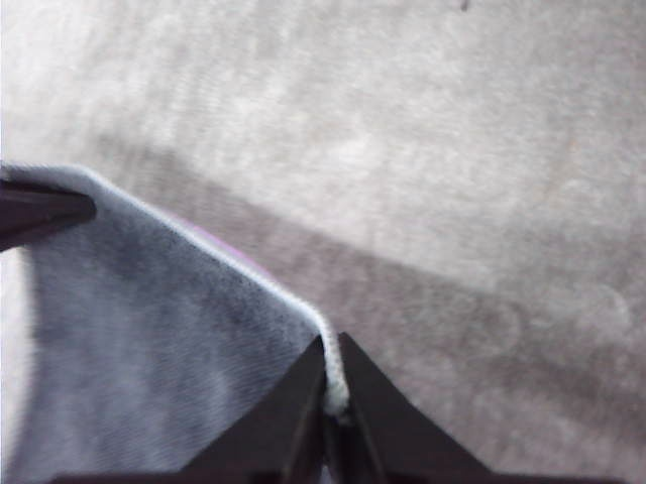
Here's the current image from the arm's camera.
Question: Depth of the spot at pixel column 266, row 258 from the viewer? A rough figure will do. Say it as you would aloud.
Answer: Eighteen centimetres.

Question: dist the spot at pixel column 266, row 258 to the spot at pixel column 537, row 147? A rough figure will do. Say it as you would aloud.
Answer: Ten centimetres.

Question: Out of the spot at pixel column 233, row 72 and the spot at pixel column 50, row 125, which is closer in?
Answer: The spot at pixel column 233, row 72.

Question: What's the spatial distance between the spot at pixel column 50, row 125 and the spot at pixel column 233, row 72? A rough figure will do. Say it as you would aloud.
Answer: Twenty-two centimetres.

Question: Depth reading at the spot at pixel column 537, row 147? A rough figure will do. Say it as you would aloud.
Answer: Twelve centimetres.

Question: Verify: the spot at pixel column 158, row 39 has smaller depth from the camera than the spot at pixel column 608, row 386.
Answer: No.

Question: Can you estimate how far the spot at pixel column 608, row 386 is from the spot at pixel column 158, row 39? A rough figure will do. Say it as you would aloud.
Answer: Twenty-eight centimetres.

